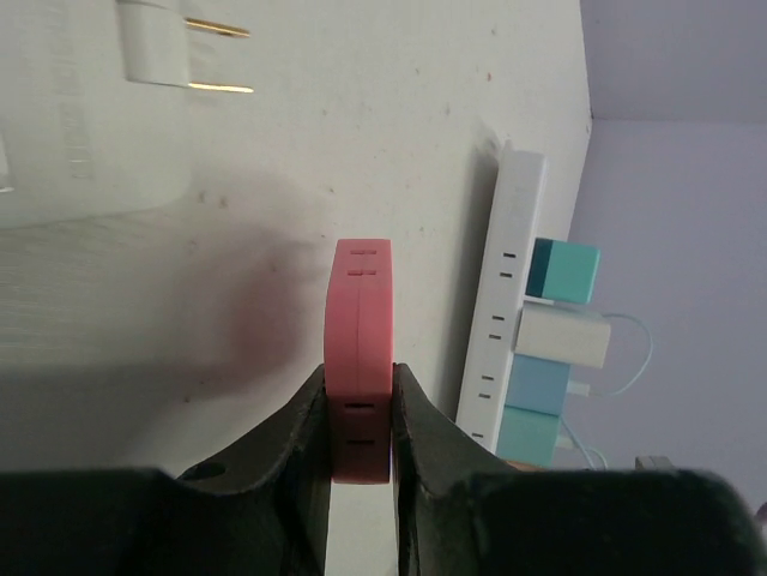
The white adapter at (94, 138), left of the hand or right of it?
Left.
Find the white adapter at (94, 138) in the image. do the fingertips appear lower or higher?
Lower.
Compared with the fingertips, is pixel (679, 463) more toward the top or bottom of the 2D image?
Bottom.
